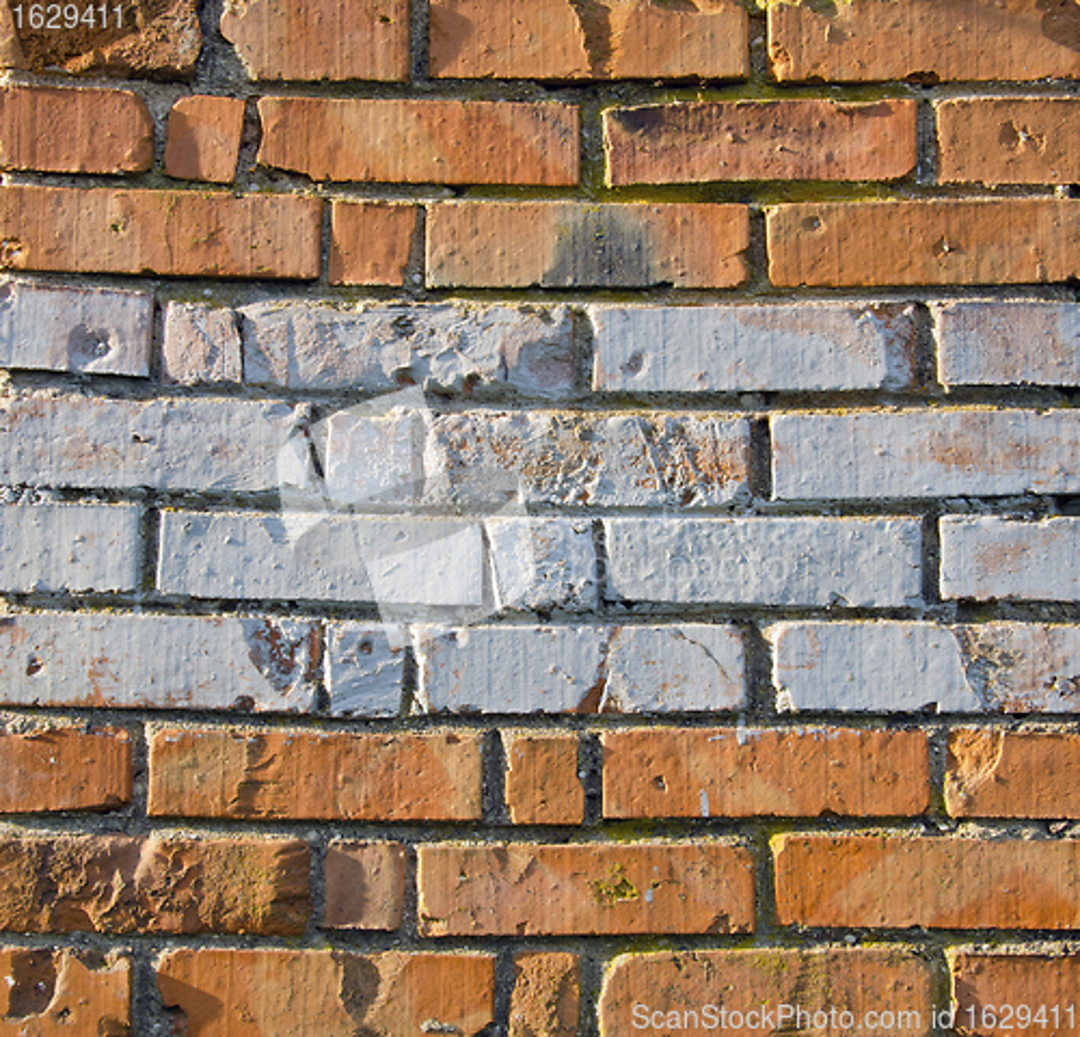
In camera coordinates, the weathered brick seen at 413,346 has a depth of 78.0 centimetres.
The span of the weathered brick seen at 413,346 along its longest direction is 23.3 centimetres.
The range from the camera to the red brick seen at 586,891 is 75.6 centimetres.
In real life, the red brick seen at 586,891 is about 22.5 centimetres long.
